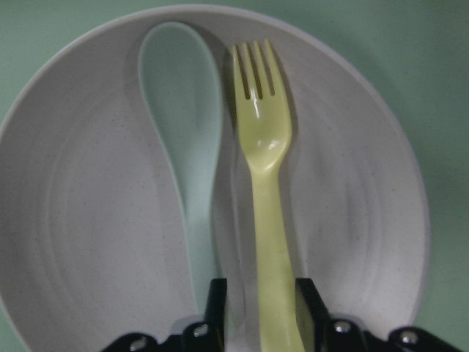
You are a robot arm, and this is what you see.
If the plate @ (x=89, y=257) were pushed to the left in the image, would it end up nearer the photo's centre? No
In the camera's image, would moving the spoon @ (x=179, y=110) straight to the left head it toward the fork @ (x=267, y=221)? No
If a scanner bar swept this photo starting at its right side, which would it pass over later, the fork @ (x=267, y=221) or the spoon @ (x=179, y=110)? The spoon
